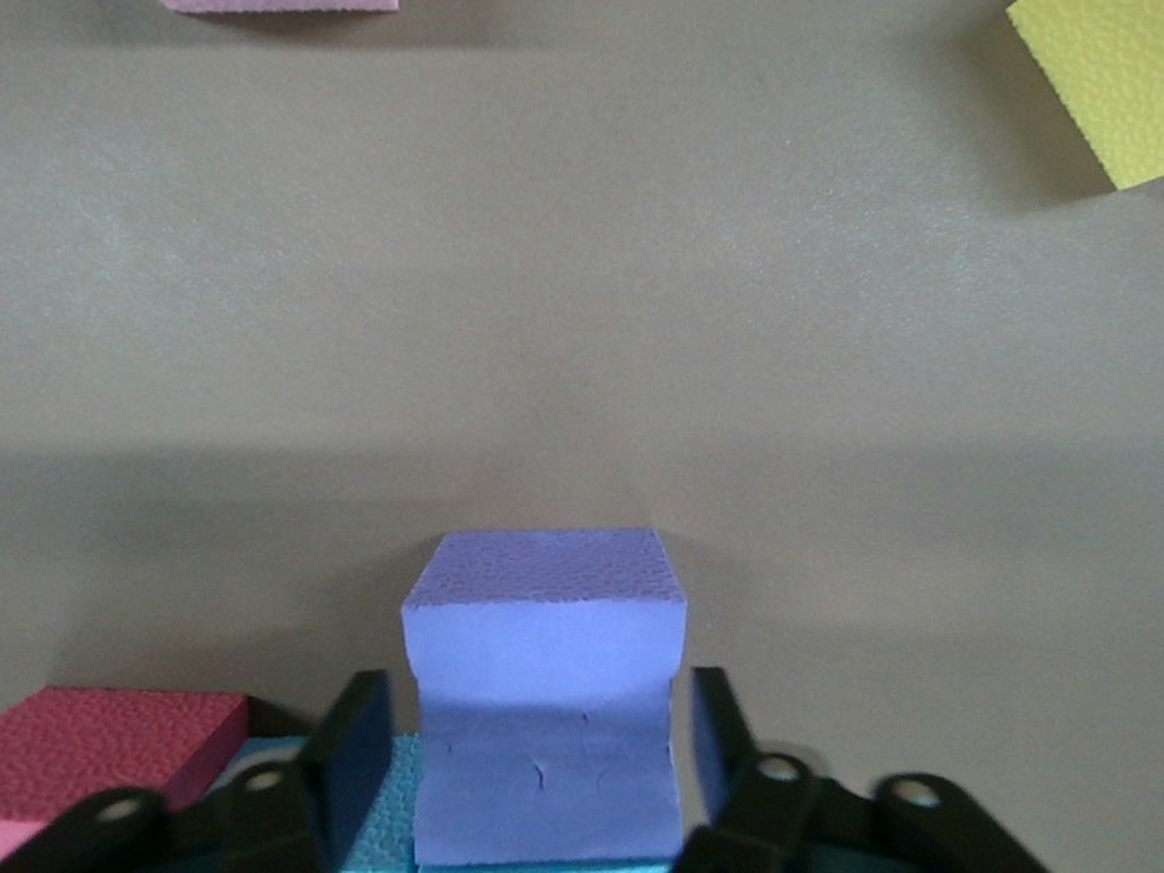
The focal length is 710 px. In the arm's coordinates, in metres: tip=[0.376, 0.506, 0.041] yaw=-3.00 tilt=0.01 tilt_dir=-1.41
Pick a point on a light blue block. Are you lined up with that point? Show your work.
Light blue block: at (391, 819)
Spot straight below the gripper: (540, 695)
Gap right in the image ≈ -0.039 m
Gap up in the image ≈ -0.039 m
Image right, in the arm's axes = (cos(yaw), sin(yaw)) = (cos(-3.00), sin(-3.00)) = (-0.990, -0.141)
Image up, in the arm's axes = (-sin(yaw), cos(yaw)) = (0.141, -0.990)
Move = gap right × image right + gap up × image up = -0.039 × (-0.990, -0.141) + (-0.039) × (0.141, -0.990) = (0.033, 0.044) m
Target = tip + move = (0.376, 0.506) + (0.033, 0.044) = (0.409, 0.550) m
Distance to move = √(0.033² + 0.044²) = 0.055 m
Lined up (within 0.02 m)? 0.055 ≥ 0.02, so no
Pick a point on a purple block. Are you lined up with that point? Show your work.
Purple block: at (542, 673)
Spot straight below the gripper: (540, 695)
Gap right in the image ≈ 0.002 m
Gap up in the image ≈ 0.015 m
Image right, in the arm's axes = (cos(yaw), sin(yaw)) = (cos(-3.00), sin(-3.00)) = (-0.990, -0.141)
Image up, in the arm's axes = (-sin(yaw), cos(yaw)) = (0.141, -0.990)
Move = gap right × image right + gap up × image up = 0.002 × (-0.990, -0.141) + 0.015 × (0.141, -0.990) = (0.000, -0.015) m
Target = tip + move = (0.376, 0.506) + (0.000, -0.015) = (0.376, 0.491) m
Distance to move = √(0.000² + (-0.015)²) = 0.015 m
Lined up (within 0.02 m)? 0.015 < 0.02, so yes
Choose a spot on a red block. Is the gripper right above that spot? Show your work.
Red block: at (110, 746)
Spot straight below the gripper: (540, 695)
Gap right in the image ≈ -0.112 m
Gap up in the image ≈ -0.019 m
Image right, in the arm's axes = (cos(yaw), sin(yaw)) = (cos(-3.00), sin(-3.00)) = (-0.990, -0.141)
Image up, in the arm's axes = (-sin(yaw), cos(yaw)) = (0.141, -0.990)
Move = gap right × image right + gap up × image up = -0.112 × (-0.990, -0.141) + (-0.019) × (0.141, -0.990) = (0.108, 0.035) m
Target = tip + move = (0.376, 0.506) + (0.108, 0.035) = (0.484, 0.541) m
Distance to move = √(0.108² + 0.035²) = 0.114 m
Lined up (within 0.02 m)? 0.114 ≥ 0.02, so no
